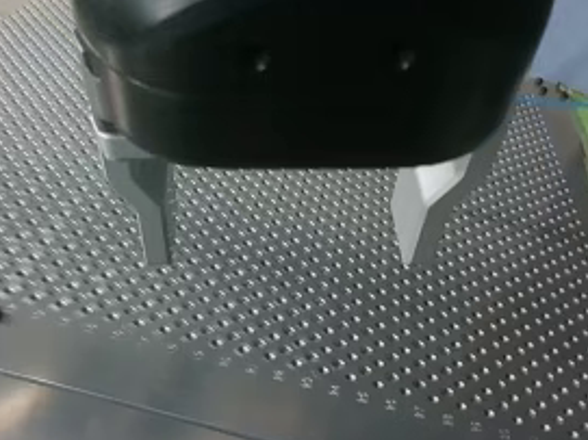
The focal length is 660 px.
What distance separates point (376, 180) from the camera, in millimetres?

697

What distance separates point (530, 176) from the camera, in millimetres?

767

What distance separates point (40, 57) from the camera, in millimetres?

769

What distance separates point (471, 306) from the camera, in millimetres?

568

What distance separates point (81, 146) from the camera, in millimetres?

641

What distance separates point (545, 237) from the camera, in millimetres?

676

